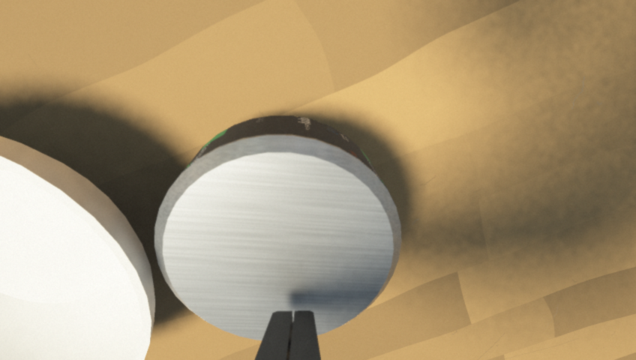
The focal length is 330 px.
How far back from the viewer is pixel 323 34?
11.5 cm

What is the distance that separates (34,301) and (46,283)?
0.040ft

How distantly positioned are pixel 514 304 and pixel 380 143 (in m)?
0.12

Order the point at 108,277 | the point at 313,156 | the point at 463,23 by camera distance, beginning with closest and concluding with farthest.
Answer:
the point at 313,156 → the point at 463,23 → the point at 108,277

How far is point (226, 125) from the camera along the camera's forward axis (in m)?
0.13

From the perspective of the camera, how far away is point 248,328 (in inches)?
4.80

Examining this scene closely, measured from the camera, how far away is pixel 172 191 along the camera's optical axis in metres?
0.10

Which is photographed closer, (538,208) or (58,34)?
(58,34)

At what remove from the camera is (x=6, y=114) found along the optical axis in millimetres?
119

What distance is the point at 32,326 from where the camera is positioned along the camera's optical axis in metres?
0.15

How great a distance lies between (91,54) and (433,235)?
15.5 centimetres

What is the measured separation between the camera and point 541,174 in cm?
14.5

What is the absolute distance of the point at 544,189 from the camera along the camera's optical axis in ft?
0.48

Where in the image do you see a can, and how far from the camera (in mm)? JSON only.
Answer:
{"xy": [277, 227], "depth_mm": 105}

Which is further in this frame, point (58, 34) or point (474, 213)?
point (474, 213)

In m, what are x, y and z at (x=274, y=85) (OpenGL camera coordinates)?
(-0.016, 0.035, -0.121)

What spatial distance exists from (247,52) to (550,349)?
0.23m

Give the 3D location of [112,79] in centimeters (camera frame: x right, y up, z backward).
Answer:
(-7.3, 3.6, -11.6)
